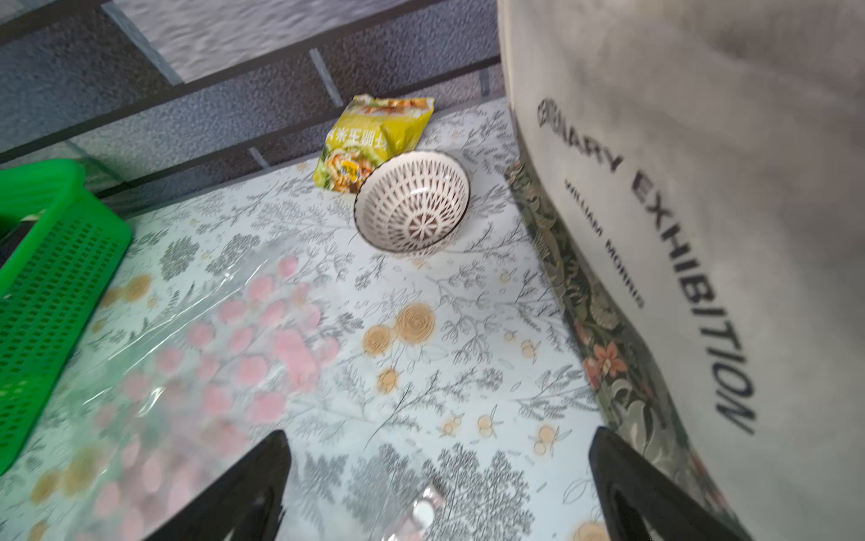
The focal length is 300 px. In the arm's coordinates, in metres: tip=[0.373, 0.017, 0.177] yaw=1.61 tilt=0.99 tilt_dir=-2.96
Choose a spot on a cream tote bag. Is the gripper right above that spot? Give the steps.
Cream tote bag: pixel (701, 188)
Spot straight below the gripper: (484, 453)
Gap right in the picture ≈ 0.088 m
Gap up in the picture ≈ 0.065 m
Picture right, in the arm's axes = (cos(yaw), sin(yaw)) = (cos(1.61), sin(1.61)) = (-0.039, 0.999)
Picture up, in the arm's axes = (-sin(yaw), cos(yaw)) = (-0.999, -0.039)
Move = gap right × picture right + gap up × picture up = 0.088 × (-0.039, 0.999) + 0.065 × (-0.999, -0.039) = (-0.068, 0.085) m
Goal = tip + move = (0.373, 0.017) + (-0.068, 0.085) = (0.305, 0.102) m
Length of the move = √((-0.068)² + 0.085²) = 0.109 m
Lined up (within 0.02 m)? 0.109 ≥ 0.02, so no
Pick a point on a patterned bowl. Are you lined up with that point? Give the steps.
Patterned bowl: pixel (412, 205)
Spot straight below the gripper: (484, 453)
Gap right in the picture ≈ -0.061 m
Gap up in the picture ≈ 0.226 m
Picture right, in the arm's axes = (cos(yaw), sin(yaw)) = (cos(1.61), sin(1.61)) = (-0.039, 0.999)
Picture up, in the arm's axes = (-sin(yaw), cos(yaw)) = (-0.999, -0.039)
Move = gap right × picture right + gap up × picture up = -0.061 × (-0.039, 0.999) + 0.226 × (-0.999, -0.039) = (-0.223, -0.070) m
Goal = tip + move = (0.373, 0.017) + (-0.223, -0.070) = (0.150, -0.053) m
Length of the move = √((-0.223)² + (-0.070)²) = 0.234 m
Lined up (within 0.02 m)? 0.234 ≥ 0.02, so no
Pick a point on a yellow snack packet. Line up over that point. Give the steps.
Yellow snack packet: pixel (369, 136)
Spot straight below the gripper: (484, 453)
Gap right in the picture ≈ -0.105 m
Gap up in the picture ≈ 0.297 m
Picture right, in the arm's axes = (cos(yaw), sin(yaw)) = (cos(1.61), sin(1.61)) = (-0.039, 0.999)
Picture up, in the arm's axes = (-sin(yaw), cos(yaw)) = (-0.999, -0.039)
Move = gap right × picture right + gap up × picture up = -0.105 × (-0.039, 0.999) + 0.297 × (-0.999, -0.039) = (-0.293, -0.116) m
Goal = tip + move = (0.373, 0.017) + (-0.293, -0.116) = (0.080, -0.099) m
Length of the move = √((-0.293)² + (-0.116)²) = 0.315 m
Lined up before moving (within 0.02 m)? 0.315 ≥ 0.02, so no
